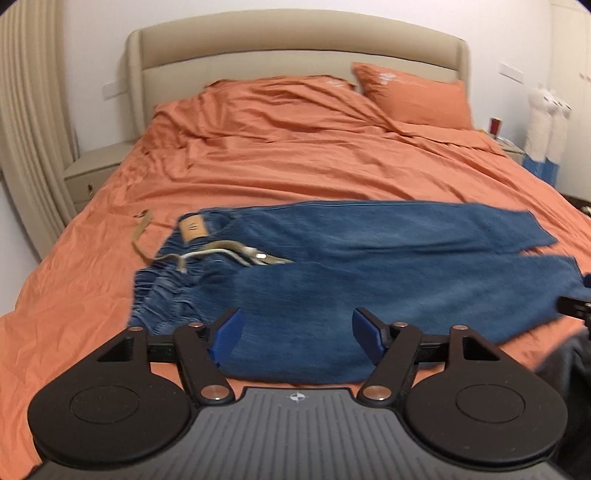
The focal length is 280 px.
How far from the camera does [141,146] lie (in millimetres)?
1015

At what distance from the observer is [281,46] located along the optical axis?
3.598ft

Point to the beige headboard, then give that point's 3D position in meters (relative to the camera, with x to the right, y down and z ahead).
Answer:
[296,52], at (-0.008, -0.973, 1.127)

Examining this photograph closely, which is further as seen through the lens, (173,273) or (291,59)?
(291,59)

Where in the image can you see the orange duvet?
[314, 159]

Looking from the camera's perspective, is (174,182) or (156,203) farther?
(174,182)

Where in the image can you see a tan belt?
[229,251]

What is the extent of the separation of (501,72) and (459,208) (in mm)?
1858

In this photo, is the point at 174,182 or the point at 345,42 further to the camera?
the point at 345,42

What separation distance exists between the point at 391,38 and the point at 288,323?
1.554 meters

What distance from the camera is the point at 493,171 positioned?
2.489ft

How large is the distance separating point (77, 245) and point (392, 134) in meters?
1.091

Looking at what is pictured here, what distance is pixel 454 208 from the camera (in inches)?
23.40

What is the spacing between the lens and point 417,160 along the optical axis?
81.3 cm

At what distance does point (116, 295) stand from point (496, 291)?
631 millimetres

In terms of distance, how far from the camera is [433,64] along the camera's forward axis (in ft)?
4.050

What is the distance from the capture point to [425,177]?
0.704m

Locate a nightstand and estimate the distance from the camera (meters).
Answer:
(96, 170), 1.050 meters

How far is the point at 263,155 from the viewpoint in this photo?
31.17 inches

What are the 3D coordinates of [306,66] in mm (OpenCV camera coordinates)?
(43, -891, 1151)

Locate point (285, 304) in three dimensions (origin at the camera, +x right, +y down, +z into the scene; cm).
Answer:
(-1.6, 7.5, 35.8)

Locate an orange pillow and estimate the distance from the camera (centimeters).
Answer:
[414,96], 110.5 centimeters
